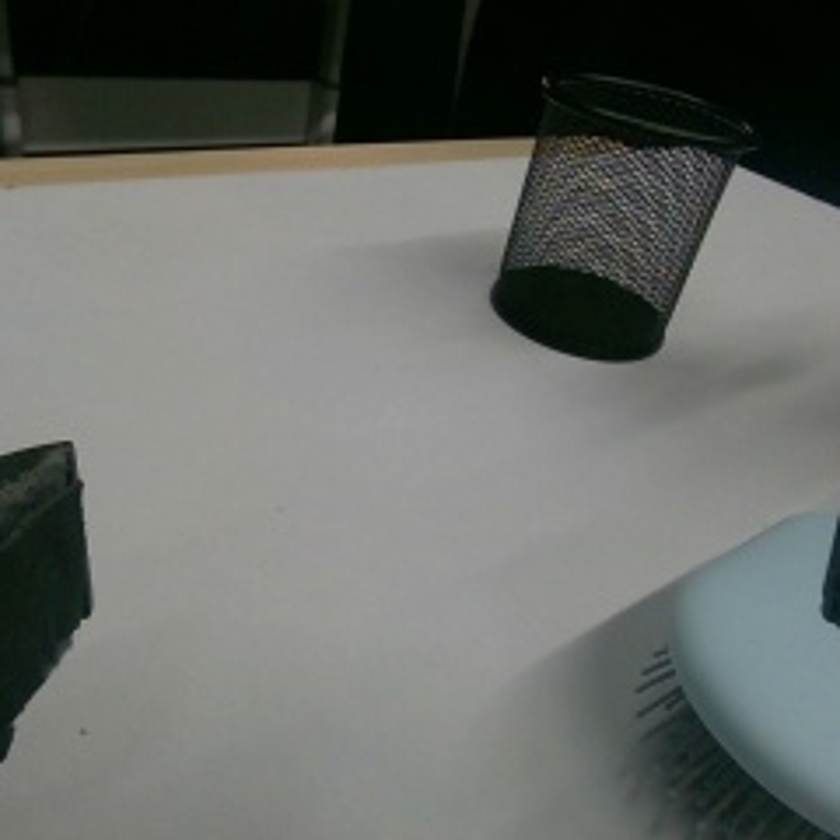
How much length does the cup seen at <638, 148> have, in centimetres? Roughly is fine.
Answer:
Looks like 12 centimetres.
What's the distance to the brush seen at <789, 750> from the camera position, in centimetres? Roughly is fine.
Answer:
14 centimetres.
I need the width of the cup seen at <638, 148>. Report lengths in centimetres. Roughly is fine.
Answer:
I'd estimate 7 centimetres.
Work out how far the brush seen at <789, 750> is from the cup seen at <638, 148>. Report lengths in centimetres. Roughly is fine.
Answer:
Roughly 22 centimetres in a straight line.
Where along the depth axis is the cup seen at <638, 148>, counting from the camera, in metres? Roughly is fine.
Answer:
Depth: 0.28 metres.
